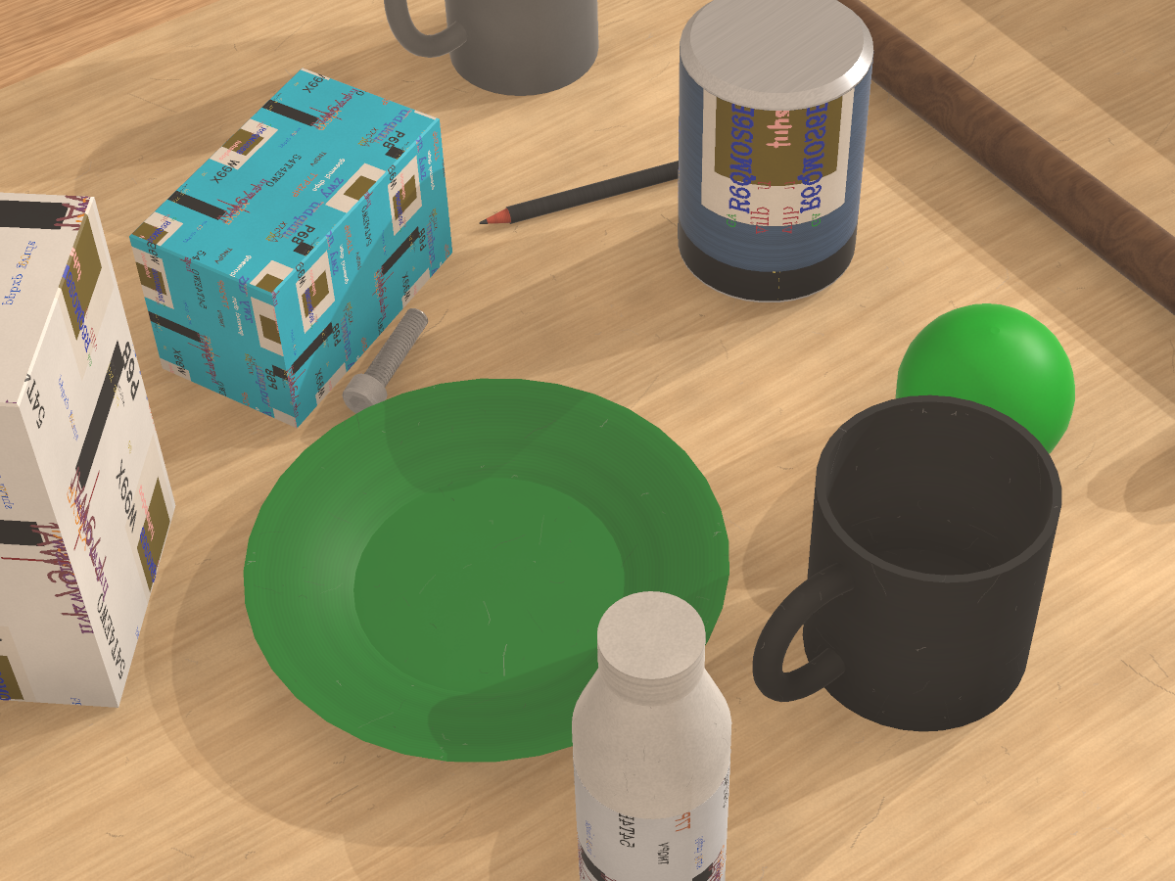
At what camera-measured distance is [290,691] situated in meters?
0.765

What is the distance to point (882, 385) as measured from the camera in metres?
0.854

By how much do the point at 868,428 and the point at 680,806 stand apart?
17.1cm

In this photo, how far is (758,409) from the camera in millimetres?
847

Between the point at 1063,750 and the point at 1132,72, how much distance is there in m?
0.369

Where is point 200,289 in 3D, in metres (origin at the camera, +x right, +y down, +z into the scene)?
(-0.145, -0.057, 0.813)

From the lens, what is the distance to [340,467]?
81.4 centimetres

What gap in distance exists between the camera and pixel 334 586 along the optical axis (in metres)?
0.786

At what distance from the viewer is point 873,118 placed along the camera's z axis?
0.960 metres

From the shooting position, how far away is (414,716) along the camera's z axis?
29.20 inches

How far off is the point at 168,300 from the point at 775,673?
0.285 metres

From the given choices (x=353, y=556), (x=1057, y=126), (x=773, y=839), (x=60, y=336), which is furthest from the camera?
(x=1057, y=126)

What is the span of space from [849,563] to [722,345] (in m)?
0.191

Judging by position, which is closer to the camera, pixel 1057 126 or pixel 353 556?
pixel 353 556

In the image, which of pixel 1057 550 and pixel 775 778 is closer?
pixel 775 778

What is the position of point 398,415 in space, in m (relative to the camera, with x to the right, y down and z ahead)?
(-0.072, -0.010, 0.827)

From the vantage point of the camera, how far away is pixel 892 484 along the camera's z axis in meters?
0.765
